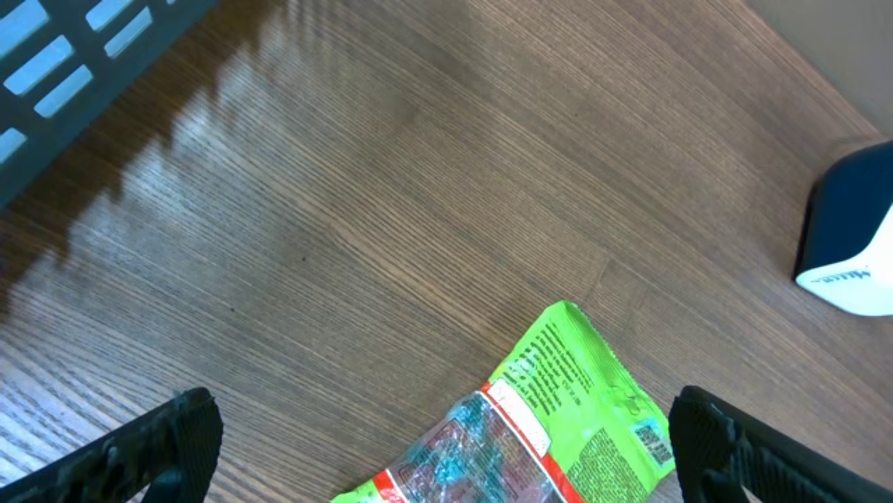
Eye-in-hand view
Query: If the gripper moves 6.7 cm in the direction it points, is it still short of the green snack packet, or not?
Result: yep
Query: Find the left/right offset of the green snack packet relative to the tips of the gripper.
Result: right 6.1 cm
